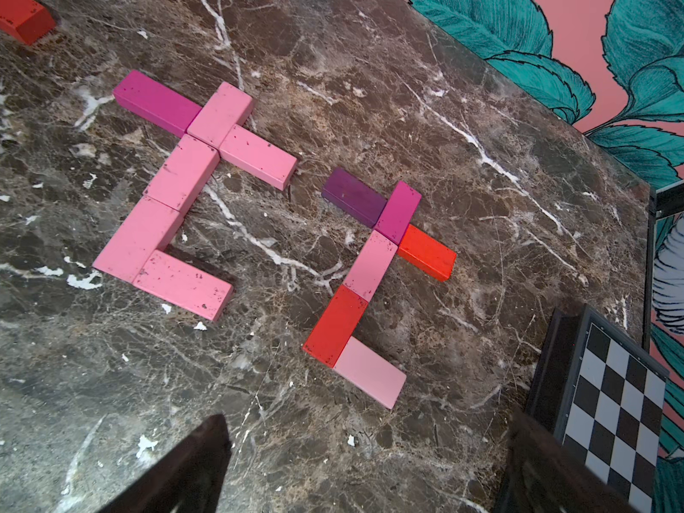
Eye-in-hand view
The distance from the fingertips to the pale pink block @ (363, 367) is 0.153 m.
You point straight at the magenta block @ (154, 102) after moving 0.182 m left and 0.093 m up.
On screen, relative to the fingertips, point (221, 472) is lower.
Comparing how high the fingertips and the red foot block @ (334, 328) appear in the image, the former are lower.
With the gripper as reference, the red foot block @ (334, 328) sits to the left.
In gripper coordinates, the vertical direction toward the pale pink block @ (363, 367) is down.
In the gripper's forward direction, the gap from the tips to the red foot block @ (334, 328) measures 0.134 m.
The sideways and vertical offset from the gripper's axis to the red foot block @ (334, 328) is 0.029 m left and 0.068 m down.
